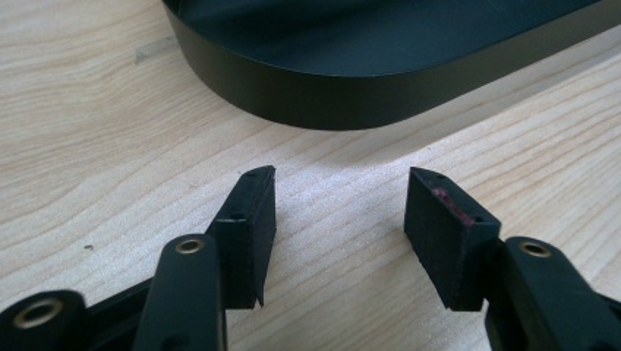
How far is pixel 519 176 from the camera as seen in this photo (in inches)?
4.79

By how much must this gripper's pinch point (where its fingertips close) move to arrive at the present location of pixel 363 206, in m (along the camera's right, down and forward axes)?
(0.009, 0.004, 0.000)

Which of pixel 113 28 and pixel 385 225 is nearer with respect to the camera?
pixel 385 225

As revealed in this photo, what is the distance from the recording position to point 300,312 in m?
0.097

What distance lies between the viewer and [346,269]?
0.339 feet

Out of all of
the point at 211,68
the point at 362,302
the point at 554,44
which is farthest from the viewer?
the point at 554,44

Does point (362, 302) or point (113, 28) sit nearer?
point (362, 302)

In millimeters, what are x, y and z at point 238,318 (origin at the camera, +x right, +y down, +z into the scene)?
(-22, 43, 96)

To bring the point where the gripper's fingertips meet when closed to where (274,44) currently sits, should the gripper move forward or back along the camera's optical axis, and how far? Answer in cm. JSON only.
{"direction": "forward", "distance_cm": 3.3}

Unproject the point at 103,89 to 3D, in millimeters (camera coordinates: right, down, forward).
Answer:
(-88, -37, 134)

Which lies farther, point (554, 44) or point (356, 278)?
point (554, 44)

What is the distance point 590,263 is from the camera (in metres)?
0.107

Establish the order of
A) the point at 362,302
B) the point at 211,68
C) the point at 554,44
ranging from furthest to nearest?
the point at 554,44
the point at 211,68
the point at 362,302

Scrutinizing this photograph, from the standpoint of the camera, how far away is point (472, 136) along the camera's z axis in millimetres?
129

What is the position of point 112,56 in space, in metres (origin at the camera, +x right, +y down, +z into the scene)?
(-0.090, -0.055, 0.144)

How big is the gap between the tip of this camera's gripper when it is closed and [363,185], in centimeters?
1.2

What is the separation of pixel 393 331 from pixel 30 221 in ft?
0.410

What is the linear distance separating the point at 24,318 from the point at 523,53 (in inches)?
6.85

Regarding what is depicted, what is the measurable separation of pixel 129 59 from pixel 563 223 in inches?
7.44

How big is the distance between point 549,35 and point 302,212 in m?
0.125

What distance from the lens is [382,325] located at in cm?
9.6

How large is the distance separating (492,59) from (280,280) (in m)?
0.114

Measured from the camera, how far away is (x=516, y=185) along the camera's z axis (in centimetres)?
12.0

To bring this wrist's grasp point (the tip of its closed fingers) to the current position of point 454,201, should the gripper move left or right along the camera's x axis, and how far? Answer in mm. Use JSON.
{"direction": "right", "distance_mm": 24}

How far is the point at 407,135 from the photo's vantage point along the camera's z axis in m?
0.129

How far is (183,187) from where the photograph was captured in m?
0.115
